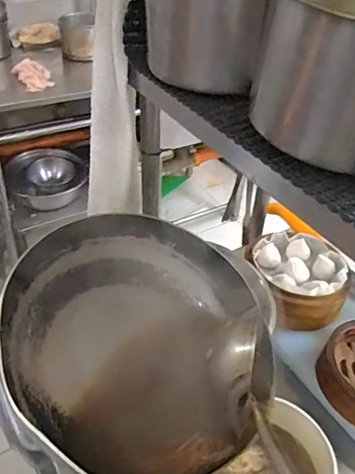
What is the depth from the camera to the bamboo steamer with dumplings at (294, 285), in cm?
72.9
